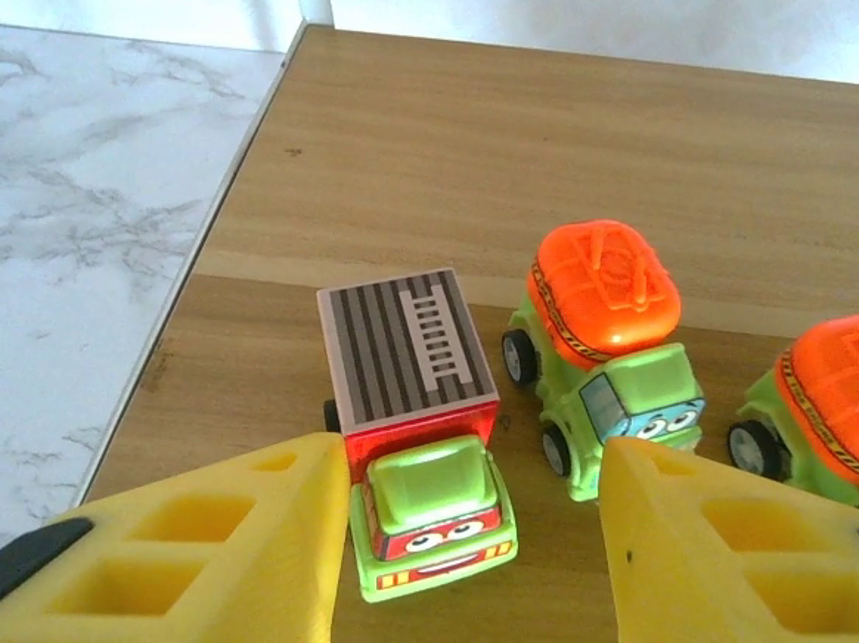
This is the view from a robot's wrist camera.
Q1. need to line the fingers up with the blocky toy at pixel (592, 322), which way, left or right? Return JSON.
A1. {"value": "right"}

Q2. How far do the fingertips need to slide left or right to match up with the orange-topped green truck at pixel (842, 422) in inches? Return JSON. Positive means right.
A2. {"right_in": 2.5}

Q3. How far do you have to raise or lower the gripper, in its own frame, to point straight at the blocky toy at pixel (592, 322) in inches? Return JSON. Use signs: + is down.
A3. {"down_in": -0.6}

